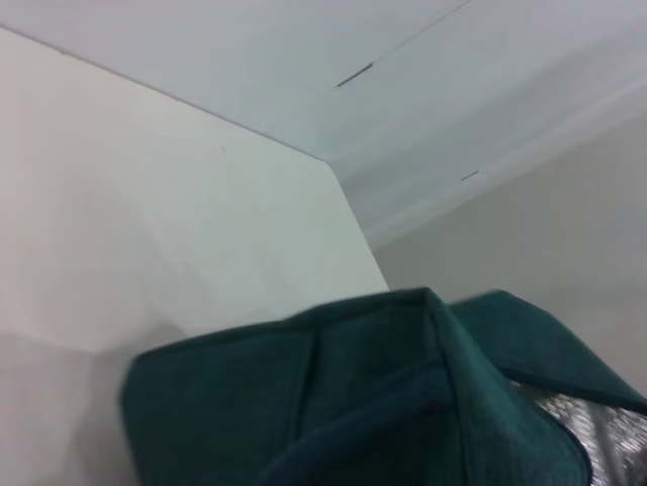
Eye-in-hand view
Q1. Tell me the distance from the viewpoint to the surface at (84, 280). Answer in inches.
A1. ~12.8 inches

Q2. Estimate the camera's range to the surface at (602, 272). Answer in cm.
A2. ~144.5 centimetres

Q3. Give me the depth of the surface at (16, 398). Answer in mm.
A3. ~258 millimetres

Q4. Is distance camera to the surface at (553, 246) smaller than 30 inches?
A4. no

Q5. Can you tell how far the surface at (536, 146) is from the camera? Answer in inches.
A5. ~49.4 inches

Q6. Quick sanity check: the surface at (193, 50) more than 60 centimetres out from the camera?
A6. no

